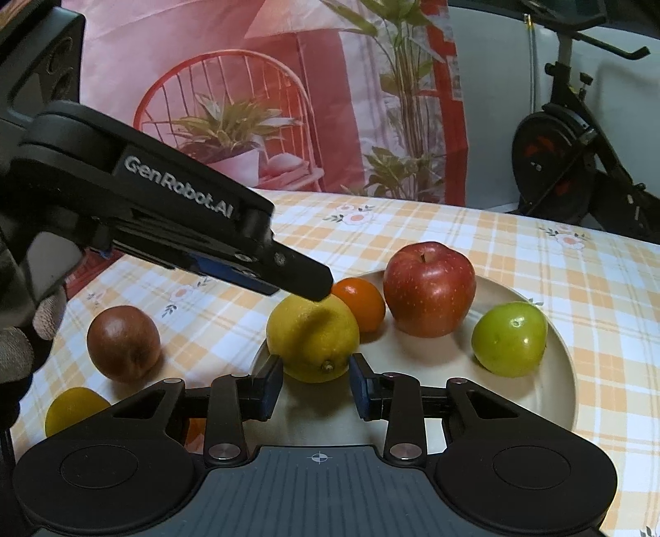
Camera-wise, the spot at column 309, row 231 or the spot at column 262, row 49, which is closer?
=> The spot at column 309, row 231.
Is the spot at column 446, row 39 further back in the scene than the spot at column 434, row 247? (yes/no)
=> Yes.
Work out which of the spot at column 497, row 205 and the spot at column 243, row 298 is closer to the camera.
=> The spot at column 243, row 298.
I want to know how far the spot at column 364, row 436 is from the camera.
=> 156 millimeters.
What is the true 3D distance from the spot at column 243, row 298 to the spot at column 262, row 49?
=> 568 millimeters.
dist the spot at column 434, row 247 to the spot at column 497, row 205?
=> 1450 millimeters.
